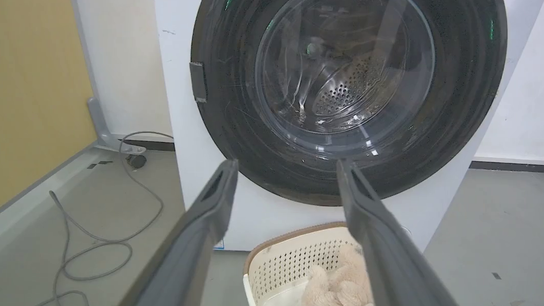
[request] Tell me which of the steel drum located at (x=345, y=87) and pixel (x=234, y=240) sits nearer to the lens.
[reply] The steel drum located at (x=345, y=87) is closer to the camera.
[request] I need to know which is nearer the camera, pixel (x=118, y=248) or pixel (x=367, y=38).
[reply] Should be pixel (x=367, y=38).
[request] Pick the farther one: pixel (x=28, y=22) or pixel (x=343, y=29).
[reply] I think pixel (x=28, y=22).
[request] Give me the direct distance from pixel (x=118, y=248) to the steel drum located at (x=345, y=87). Round it.
[reply] 71 cm
[request] Is the gap between the camera and pixel (x=414, y=123) smaller than 93 cm? (Y/N)
[reply] Y
[request] depth of pixel (x=320, y=48)
Round it.
[reply] It's roughly 44 cm from the lens.
[request] If I drew a straight line from pixel (x=343, y=29) to pixel (x=28, y=22), how long would it be? Round it.
[reply] roughly 88 cm
[request] how far is pixel (x=414, y=123) from pixel (x=320, y=48) in real life
Round it.
[reply] Somewhere around 23 cm.
